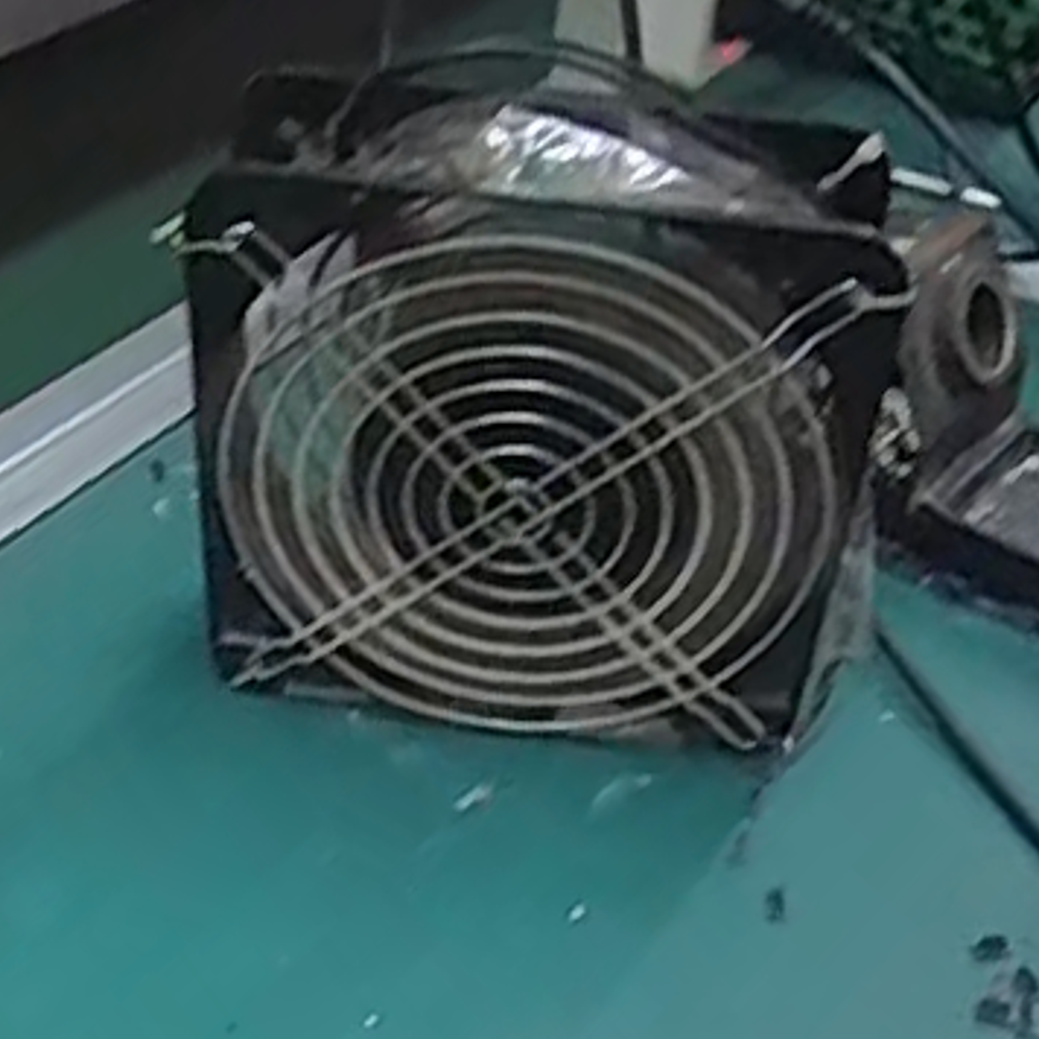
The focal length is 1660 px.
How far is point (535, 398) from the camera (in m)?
0.365
